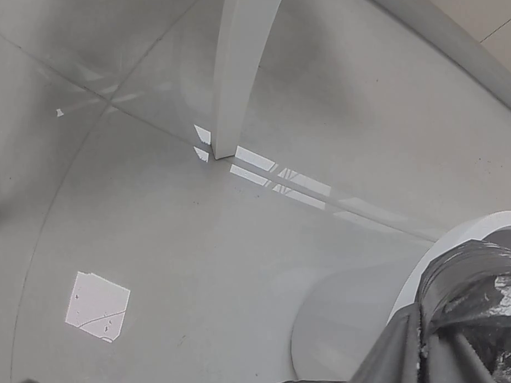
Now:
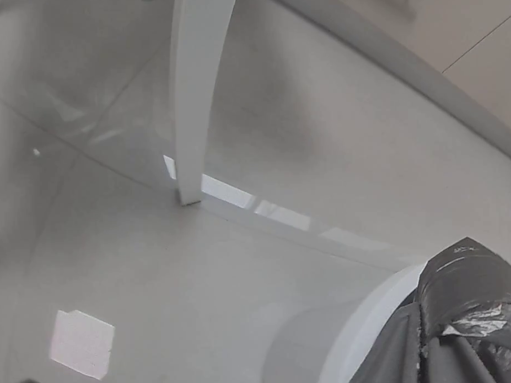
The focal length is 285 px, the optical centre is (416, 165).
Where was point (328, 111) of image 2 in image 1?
[364, 74]
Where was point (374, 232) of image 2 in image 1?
[406, 199]
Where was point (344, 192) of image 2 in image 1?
[378, 156]
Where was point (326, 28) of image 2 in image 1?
out of view
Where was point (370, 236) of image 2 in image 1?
[403, 202]
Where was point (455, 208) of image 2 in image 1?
[485, 181]
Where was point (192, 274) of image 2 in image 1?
[221, 231]
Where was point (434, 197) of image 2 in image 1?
[466, 168]
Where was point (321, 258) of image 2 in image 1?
[353, 221]
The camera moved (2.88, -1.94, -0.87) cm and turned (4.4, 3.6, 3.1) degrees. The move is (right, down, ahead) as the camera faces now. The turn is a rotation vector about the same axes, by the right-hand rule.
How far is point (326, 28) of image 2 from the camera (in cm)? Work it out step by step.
Match in image 1: out of view, so can't triangulate
Estimated depth: about 59.2 cm
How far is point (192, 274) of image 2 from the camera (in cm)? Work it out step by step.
Match in image 1: (221, 231)
Lens distortion: too large to triangulate
Estimated depth: about 26.4 cm
